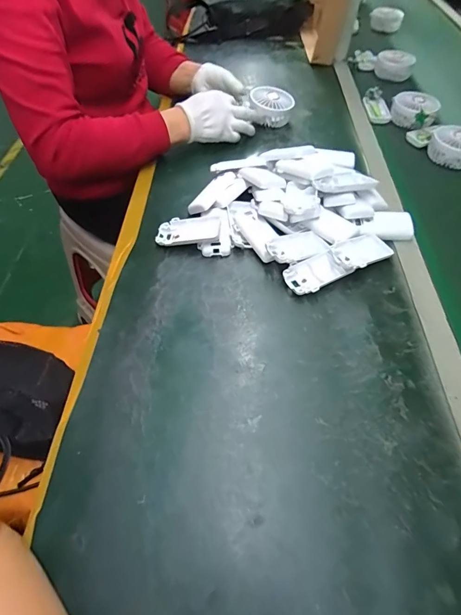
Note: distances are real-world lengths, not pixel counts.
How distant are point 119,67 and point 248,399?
59.5cm

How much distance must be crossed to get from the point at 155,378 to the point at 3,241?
1.367 meters

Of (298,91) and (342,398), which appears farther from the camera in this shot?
(298,91)

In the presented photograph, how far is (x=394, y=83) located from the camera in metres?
0.849

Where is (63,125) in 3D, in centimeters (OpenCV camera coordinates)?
(-24.7, -26.8, 52.4)

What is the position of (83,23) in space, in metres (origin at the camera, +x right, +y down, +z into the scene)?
(-0.219, -0.422, 0.527)

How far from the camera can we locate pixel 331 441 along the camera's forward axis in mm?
354

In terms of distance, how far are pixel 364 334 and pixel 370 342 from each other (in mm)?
11

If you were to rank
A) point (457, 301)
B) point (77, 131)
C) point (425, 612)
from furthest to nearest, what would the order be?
point (457, 301), point (77, 131), point (425, 612)

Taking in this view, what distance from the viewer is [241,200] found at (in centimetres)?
55.5

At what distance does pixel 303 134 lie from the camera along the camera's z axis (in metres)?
0.696

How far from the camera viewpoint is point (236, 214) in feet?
1.736

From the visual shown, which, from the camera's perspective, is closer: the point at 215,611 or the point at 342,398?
the point at 215,611

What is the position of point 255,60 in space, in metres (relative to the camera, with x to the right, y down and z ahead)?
(0.065, -0.634, 0.912)

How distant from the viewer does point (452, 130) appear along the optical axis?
633 millimetres

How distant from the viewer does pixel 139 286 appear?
47.5 centimetres

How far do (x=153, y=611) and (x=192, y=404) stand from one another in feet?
0.558

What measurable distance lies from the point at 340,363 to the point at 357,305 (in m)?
0.087

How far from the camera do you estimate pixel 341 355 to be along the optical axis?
1.354 feet

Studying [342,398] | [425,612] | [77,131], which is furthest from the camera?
[77,131]

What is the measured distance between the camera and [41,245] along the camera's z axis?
55.87 inches

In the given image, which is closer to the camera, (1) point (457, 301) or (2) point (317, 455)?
(2) point (317, 455)

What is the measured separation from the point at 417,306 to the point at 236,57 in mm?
832
